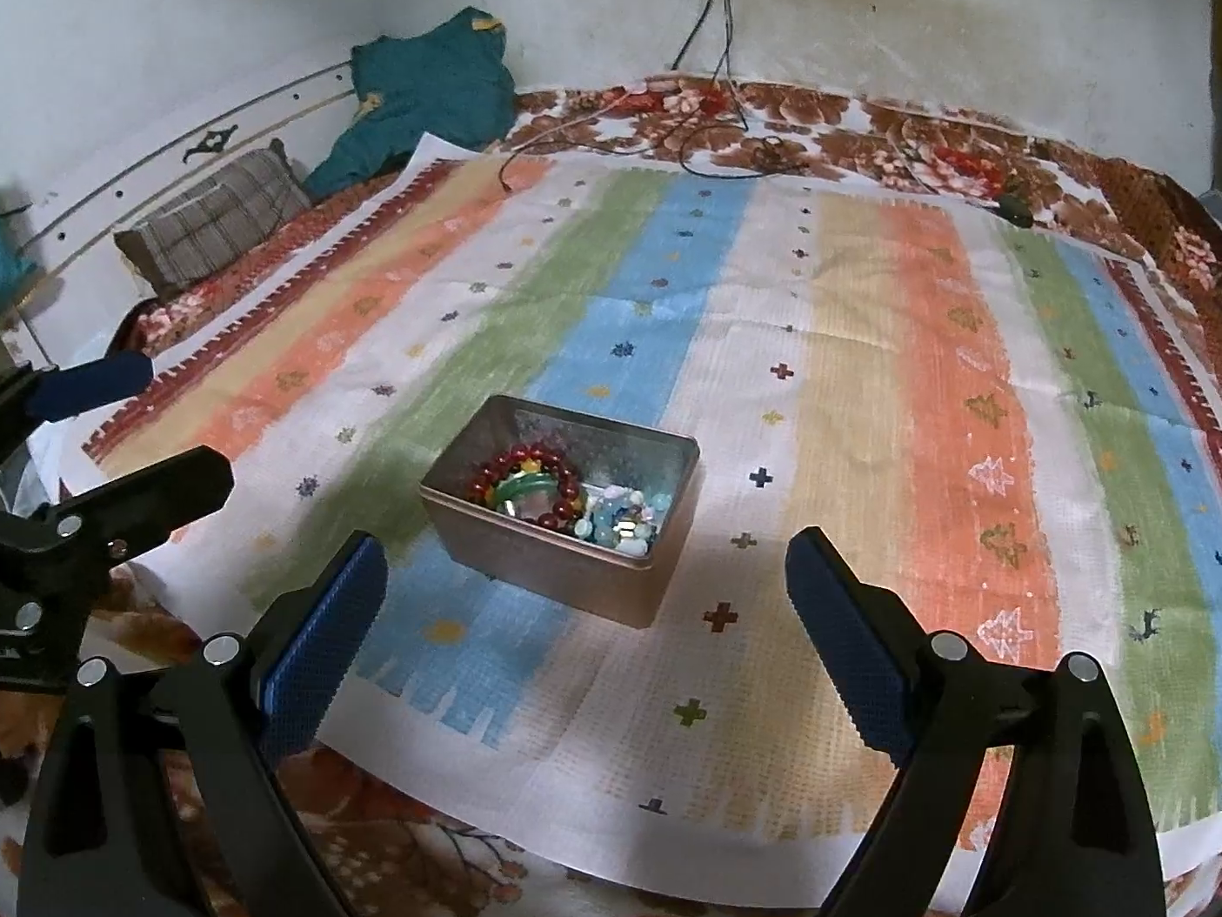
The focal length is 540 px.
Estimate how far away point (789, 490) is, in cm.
34.4
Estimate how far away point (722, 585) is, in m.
0.296
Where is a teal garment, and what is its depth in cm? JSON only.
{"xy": [444, 82], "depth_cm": 101.5}
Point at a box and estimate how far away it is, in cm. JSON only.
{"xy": [597, 580], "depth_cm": 26.8}
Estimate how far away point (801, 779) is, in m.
0.199
